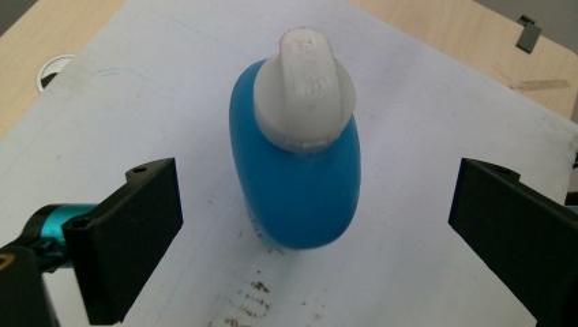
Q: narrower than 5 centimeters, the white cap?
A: Yes
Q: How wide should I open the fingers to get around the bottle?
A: My estimate is 4.7 centimeters.
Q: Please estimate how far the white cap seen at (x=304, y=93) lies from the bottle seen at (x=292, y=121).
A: Around 0.9 centimeters, point to point.
